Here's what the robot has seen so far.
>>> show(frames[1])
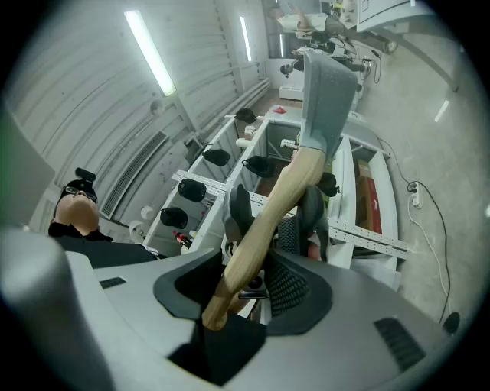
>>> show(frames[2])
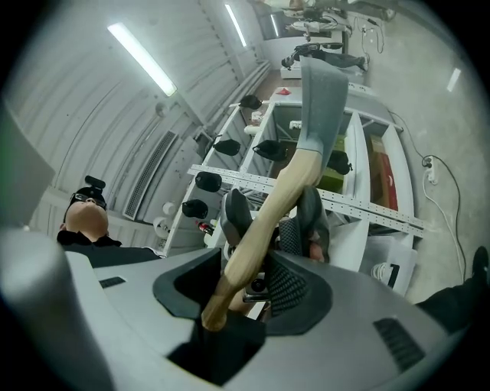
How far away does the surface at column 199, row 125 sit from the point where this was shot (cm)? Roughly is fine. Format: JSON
{"estimate_cm": 195}
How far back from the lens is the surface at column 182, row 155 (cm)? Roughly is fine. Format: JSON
{"estimate_cm": 164}
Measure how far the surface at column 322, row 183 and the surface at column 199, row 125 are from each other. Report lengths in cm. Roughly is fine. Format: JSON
{"estimate_cm": 226}
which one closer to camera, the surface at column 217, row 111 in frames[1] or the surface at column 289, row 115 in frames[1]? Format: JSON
{"estimate": "surface at column 289, row 115 in frames[1]"}
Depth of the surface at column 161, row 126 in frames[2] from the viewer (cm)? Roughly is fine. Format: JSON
{"estimate_cm": 142}
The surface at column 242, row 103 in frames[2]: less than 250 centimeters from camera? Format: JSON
{"estimate": true}
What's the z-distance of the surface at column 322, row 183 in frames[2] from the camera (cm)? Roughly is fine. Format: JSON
{"estimate_cm": 104}
